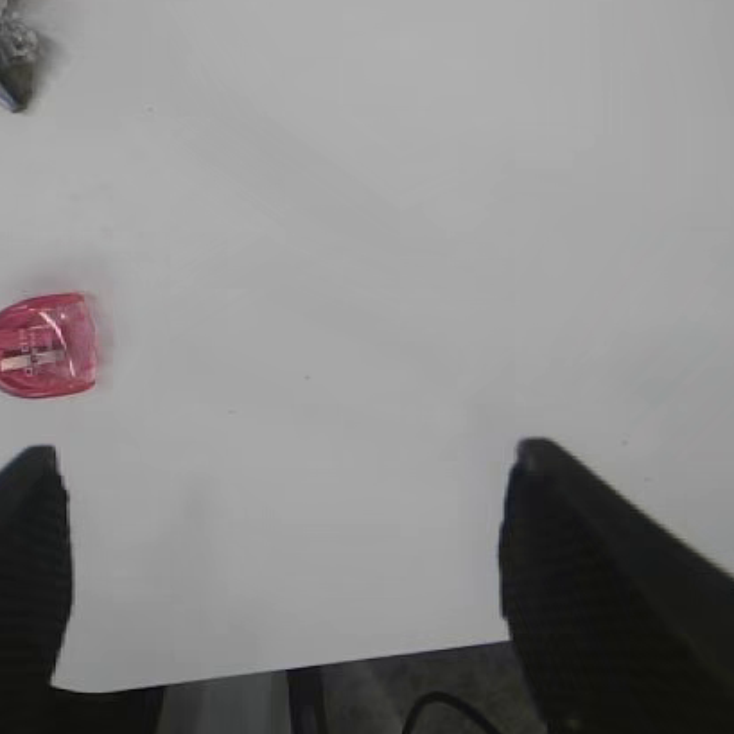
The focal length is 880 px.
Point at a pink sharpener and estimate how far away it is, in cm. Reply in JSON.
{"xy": [36, 345], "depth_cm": 32.1}
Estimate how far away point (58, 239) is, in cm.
33.4
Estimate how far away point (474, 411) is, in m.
0.339
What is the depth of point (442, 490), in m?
0.342
